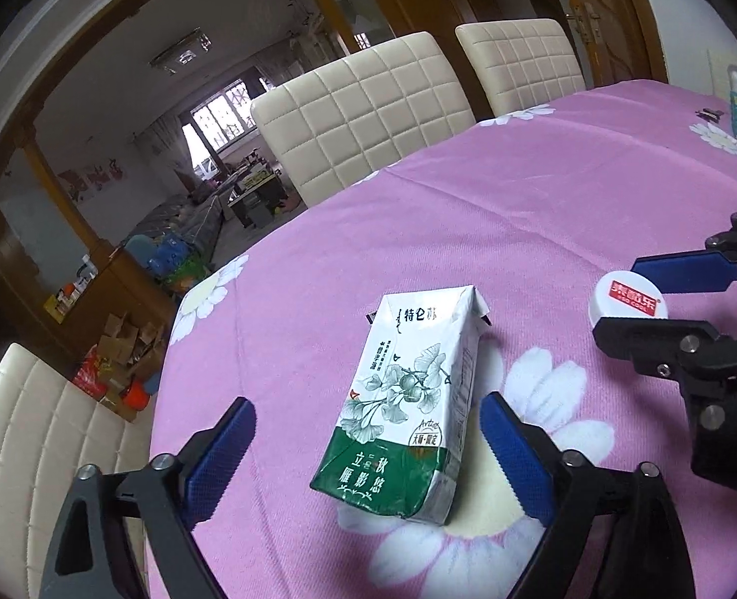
Please compute the straight-line distance between the cap located at (626, 303) and the printed white daisy located at (541, 398).
=> ~58 mm
The cream chairs located at (368, 114) closer than the green-and-white drink carton located at (408, 413)?
=> Nope.
Camera distance of the pink tablecloth located at (541, 223)?
=> That's 200 mm.
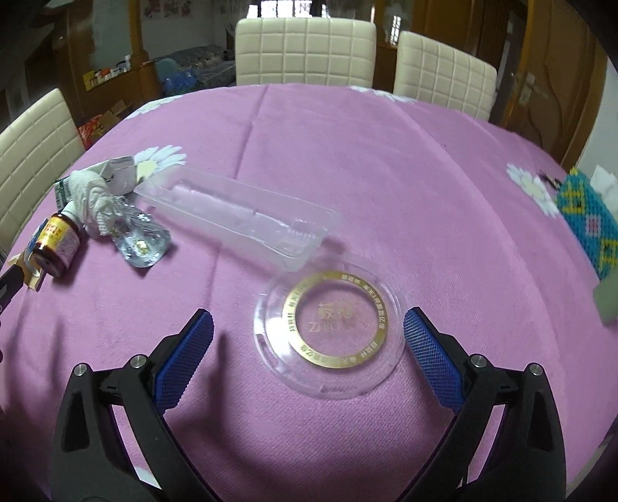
Please compute the straight-line distance between point (146, 95) and point (306, 399).
=> ~2424 mm
Point (206, 271) closer than point (281, 192)?
=> Yep.
Camera distance of point (136, 193)?
=> That's 187 mm.
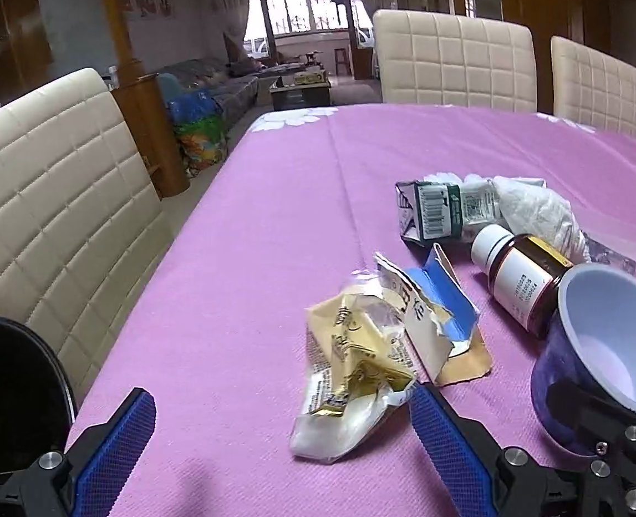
Please compute the straight-line distance between point (202, 55) and the brown pill bottle located at (519, 278).
=> ~5430 mm
The brown pill bottle located at (519, 278) closer than the purple-clothed counter located at (283, 228)?
=> Yep.
Camera distance of the crumpled gold wrapper located at (352, 380)?
=> That's 126 mm.
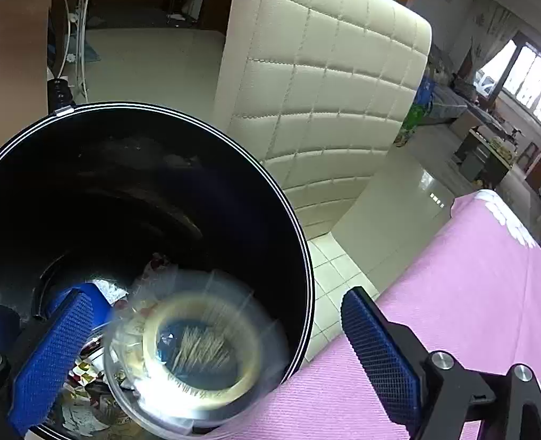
Please compute the straight-line distance between the black trash bin located at (287, 206) and point (188, 3).
=> ~3680 mm
The black trash bin located at (287, 206) closer than point (231, 105)?
=> Yep.
Camera distance of point (26, 57)?
=> That's 784 mm.
